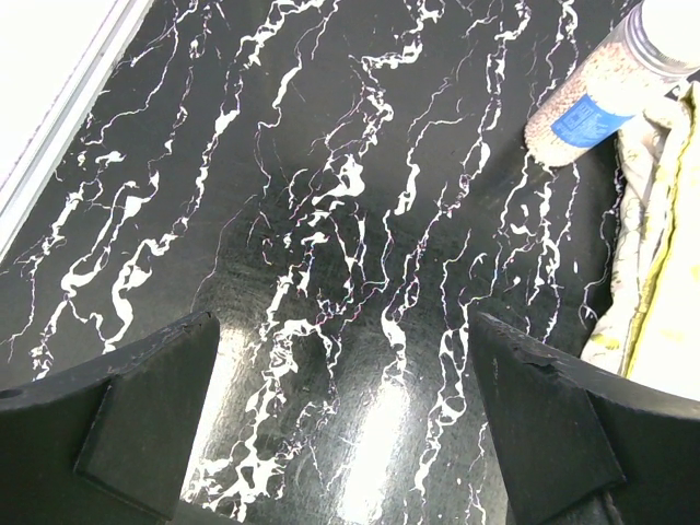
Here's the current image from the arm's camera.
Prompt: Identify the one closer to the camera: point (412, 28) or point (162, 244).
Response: point (162, 244)

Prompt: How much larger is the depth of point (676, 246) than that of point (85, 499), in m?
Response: 0.279

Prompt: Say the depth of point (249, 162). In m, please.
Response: 0.376

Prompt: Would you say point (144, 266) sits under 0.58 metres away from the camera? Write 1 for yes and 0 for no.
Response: 1

